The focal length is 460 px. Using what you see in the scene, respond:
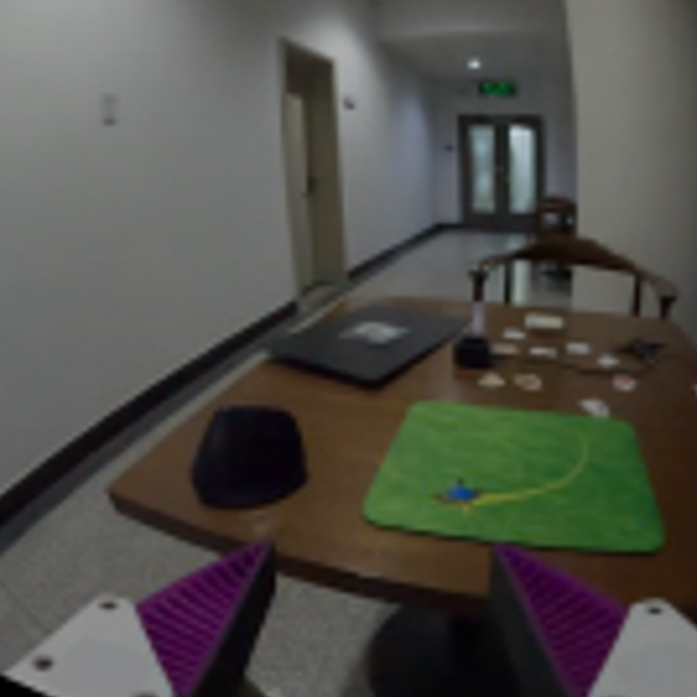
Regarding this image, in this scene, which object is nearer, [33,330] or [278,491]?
[278,491]

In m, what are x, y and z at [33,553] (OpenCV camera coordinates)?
(-1.182, 0.715, 1.233)

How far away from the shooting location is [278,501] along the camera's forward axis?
377 millimetres

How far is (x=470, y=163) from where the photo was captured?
6.33 meters

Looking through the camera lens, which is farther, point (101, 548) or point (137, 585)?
point (101, 548)

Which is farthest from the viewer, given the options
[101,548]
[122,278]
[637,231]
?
[122,278]

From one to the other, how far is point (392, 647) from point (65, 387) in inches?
63.38

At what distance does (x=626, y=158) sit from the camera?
1.35 m

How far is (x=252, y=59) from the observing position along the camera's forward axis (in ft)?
7.72

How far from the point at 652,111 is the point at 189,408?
96.06 inches

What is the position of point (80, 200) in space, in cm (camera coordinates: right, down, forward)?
(-111.2, -62.9, 156.8)

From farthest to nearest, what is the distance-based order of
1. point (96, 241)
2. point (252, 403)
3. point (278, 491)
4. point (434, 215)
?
point (434, 215), point (96, 241), point (252, 403), point (278, 491)

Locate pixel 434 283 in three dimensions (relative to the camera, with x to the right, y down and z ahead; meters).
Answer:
(0.749, -0.583, 3.952)

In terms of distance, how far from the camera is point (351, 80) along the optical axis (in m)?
3.59

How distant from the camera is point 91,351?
1771mm

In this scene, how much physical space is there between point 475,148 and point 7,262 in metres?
6.41

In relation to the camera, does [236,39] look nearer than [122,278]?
No

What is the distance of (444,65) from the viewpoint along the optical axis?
5.11 m

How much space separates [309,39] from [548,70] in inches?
150.88

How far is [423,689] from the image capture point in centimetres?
75.0

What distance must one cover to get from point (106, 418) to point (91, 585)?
3.021 feet

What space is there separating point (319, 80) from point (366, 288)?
186.5cm

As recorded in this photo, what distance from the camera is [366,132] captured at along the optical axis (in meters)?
4.08
